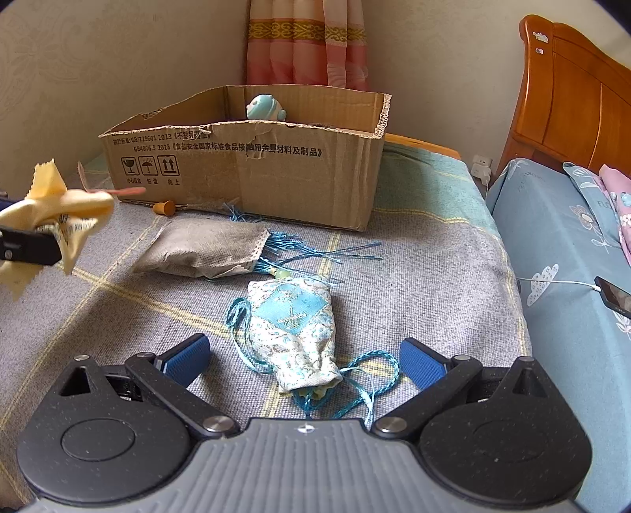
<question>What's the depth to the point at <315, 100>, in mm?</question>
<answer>366 millimetres</answer>
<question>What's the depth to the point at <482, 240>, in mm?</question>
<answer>216 millimetres</answer>
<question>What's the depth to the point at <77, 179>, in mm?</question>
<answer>310 millimetres</answer>
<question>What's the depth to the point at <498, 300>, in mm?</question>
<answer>171 millimetres</answer>
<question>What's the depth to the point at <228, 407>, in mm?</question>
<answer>127 millimetres</answer>
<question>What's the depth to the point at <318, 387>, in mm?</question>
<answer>119 millimetres</answer>
